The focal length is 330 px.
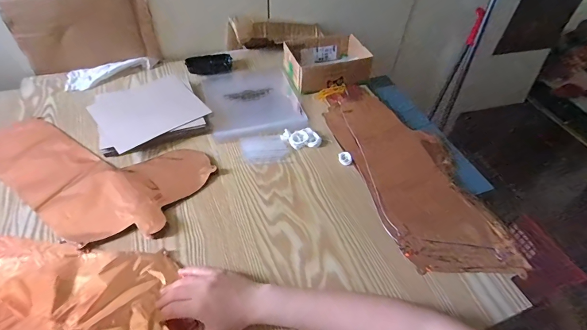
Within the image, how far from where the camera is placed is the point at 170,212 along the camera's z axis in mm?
536

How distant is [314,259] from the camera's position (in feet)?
1.64

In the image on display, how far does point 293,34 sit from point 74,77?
54.3 cm

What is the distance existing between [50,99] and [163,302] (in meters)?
0.57

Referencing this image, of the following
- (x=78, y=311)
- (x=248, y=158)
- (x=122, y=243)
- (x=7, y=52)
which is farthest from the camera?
(x=7, y=52)

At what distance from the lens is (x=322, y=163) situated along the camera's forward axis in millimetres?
634

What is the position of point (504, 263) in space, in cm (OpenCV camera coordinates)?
(33.3, 15.5, 51.7)

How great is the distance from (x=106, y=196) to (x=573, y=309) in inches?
37.35

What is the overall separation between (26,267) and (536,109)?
109.9 centimetres

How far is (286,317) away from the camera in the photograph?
0.40 metres

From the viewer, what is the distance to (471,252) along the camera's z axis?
527 millimetres

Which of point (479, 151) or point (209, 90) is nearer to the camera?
point (209, 90)

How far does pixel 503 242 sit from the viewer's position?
21.67 inches

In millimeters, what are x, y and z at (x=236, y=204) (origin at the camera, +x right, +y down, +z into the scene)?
(-98, 68, 562)

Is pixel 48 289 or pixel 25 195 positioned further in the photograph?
pixel 25 195

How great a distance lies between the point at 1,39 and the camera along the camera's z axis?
886 millimetres

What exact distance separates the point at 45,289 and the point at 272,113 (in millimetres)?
484

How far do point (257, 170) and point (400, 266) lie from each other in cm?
29.5

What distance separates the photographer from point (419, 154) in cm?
67.9

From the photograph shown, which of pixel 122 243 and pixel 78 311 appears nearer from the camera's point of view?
pixel 78 311

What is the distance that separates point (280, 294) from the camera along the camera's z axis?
0.42 meters

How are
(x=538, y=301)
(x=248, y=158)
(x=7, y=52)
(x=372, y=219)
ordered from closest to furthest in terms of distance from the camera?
(x=372, y=219), (x=248, y=158), (x=538, y=301), (x=7, y=52)

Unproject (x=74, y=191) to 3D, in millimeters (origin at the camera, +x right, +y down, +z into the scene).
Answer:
(-370, 45, 553)
